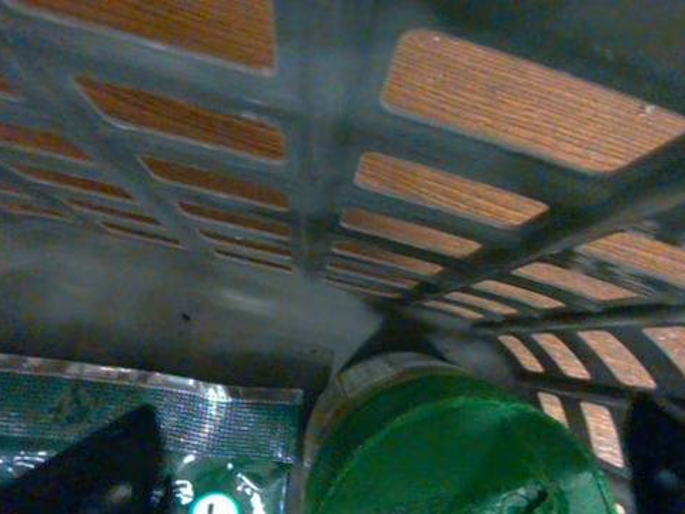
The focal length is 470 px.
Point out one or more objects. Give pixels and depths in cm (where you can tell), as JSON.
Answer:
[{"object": "green round-lidded container", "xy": [447, 450]}, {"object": "dark green foil packet", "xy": [83, 414], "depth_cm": 15.3}]

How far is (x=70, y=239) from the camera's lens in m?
0.165

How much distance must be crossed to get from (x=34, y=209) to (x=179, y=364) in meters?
0.068

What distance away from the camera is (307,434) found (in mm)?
160

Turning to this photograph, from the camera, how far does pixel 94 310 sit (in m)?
0.162

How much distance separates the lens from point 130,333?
16.1cm

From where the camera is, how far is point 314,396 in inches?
6.55

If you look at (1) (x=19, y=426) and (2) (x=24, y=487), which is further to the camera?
(1) (x=19, y=426)

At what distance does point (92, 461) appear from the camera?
7.8cm

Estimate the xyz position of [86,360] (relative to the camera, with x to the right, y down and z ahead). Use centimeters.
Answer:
(-8.4, 3.4, 15.9)

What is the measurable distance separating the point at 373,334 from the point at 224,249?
0.198ft

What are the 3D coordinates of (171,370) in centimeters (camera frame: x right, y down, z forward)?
(-5.7, 3.8, 16.1)

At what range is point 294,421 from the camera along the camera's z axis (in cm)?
16.4

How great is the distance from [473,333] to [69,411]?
139mm

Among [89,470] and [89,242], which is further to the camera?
[89,242]

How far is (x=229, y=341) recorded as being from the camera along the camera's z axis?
16.3 centimetres

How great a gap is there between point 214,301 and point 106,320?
35mm
